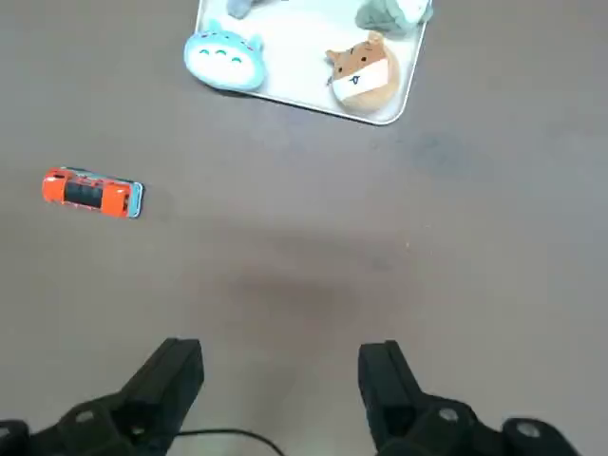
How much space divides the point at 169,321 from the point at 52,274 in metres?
0.191

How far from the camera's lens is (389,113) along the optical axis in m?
0.529

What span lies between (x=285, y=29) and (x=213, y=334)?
0.466 metres

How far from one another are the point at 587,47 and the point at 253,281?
1.953 ft

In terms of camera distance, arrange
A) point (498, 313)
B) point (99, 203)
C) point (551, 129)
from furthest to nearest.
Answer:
1. point (498, 313)
2. point (551, 129)
3. point (99, 203)

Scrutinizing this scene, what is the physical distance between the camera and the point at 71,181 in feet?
1.593

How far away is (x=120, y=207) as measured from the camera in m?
0.498

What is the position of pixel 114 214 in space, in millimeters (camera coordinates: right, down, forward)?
(-262, -24, 498)

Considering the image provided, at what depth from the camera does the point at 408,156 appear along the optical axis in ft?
1.784

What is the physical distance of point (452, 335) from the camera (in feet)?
1.966

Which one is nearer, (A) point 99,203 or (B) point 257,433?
(A) point 99,203

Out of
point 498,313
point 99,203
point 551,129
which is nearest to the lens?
point 99,203

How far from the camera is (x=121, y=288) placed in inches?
22.32

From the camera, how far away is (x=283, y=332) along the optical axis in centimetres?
58.8

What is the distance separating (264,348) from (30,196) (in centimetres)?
41.9

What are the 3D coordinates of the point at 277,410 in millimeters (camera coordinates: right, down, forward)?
(-49, 301, 614)

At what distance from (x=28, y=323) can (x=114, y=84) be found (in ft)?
1.295

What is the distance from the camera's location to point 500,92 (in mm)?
530

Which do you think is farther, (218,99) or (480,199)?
(480,199)

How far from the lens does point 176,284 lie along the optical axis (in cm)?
56.8

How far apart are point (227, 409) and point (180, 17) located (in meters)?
0.603

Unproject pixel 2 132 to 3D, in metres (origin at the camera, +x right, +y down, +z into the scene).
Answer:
(-0.434, -0.142, 0.519)

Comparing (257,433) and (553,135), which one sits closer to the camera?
(553,135)
